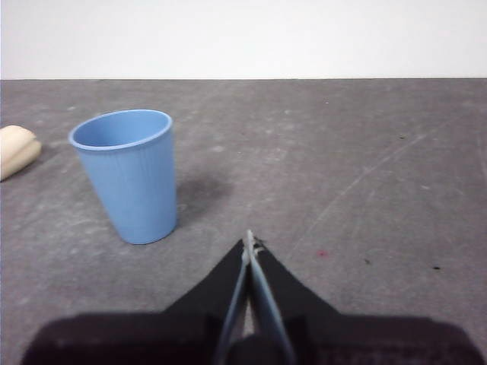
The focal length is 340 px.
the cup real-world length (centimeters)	11.8
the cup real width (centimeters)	6.9
